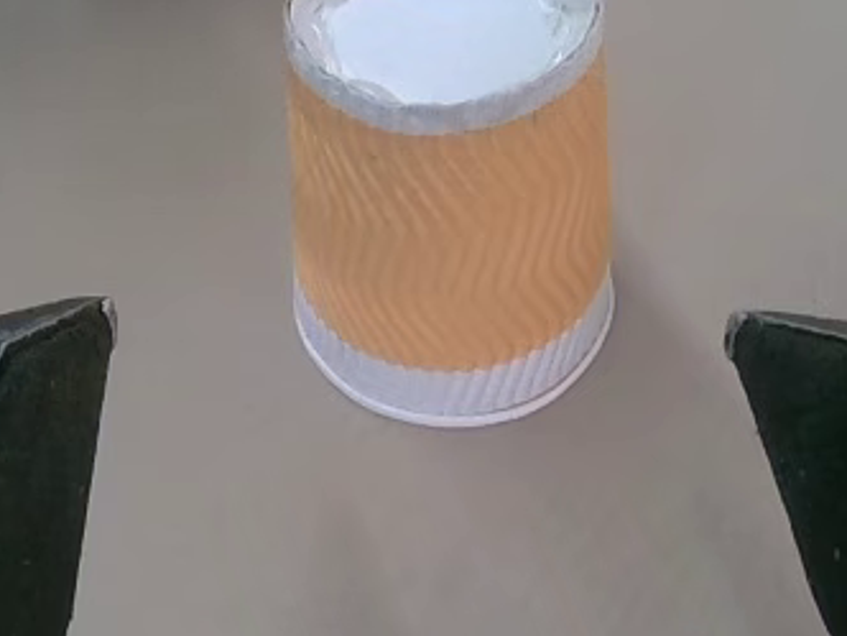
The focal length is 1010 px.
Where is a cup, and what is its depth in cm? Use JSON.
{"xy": [450, 157], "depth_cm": 17.4}
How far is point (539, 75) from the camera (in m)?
0.166
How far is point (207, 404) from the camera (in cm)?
22.8
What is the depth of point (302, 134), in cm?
18.7
